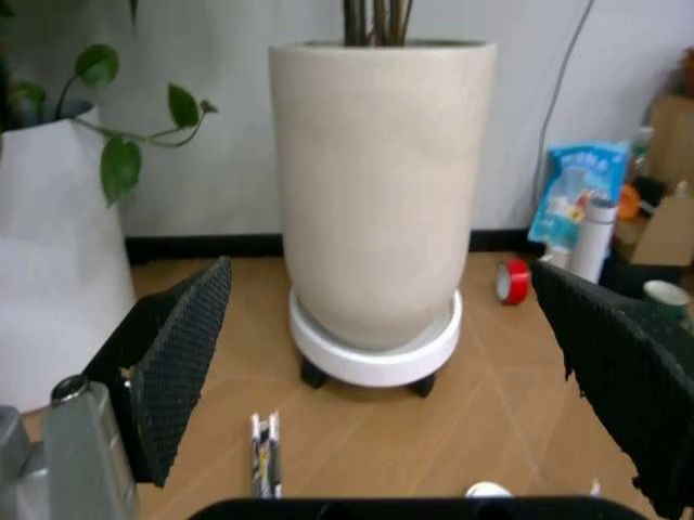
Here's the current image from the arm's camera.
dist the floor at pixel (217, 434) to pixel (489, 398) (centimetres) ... 56.2
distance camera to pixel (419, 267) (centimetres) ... 60.2
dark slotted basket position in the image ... dark slotted basket not visible
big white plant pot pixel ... (378, 184)
